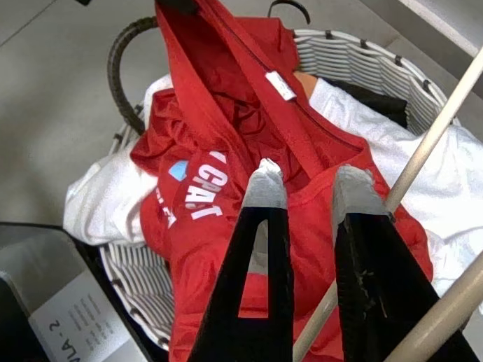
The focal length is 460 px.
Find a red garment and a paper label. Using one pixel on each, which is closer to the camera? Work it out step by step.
Red garment: at (227, 124), depth ≈ 39.0 cm
Paper label: at (80, 330), depth ≈ 52.5 cm
Compare the depths: 39.0 < 52.5
Closer to the camera: red garment
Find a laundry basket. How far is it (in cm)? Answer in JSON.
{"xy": [341, 57], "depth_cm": 48.7}
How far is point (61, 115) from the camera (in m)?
0.89
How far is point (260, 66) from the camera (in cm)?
36.4
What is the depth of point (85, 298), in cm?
53.4
